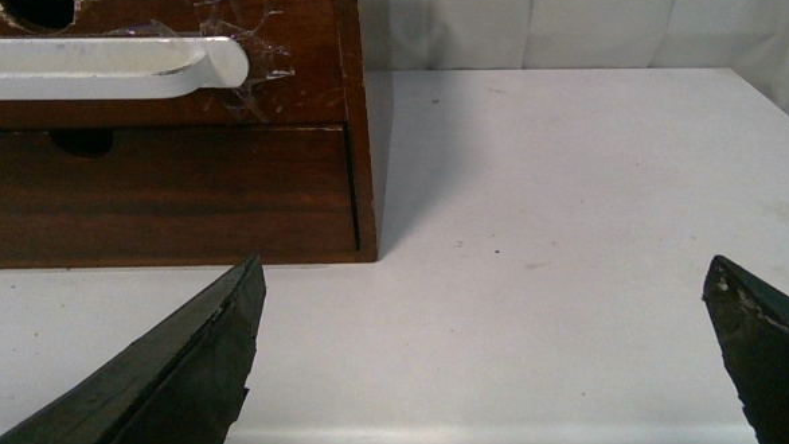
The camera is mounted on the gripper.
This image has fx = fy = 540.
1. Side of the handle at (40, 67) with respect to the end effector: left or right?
left
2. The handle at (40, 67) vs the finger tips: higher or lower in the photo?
higher
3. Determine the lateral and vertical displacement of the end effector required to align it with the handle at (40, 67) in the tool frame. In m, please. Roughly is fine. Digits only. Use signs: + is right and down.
-0.23, 0.04
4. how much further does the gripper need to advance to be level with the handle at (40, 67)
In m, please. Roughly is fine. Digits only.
0.20
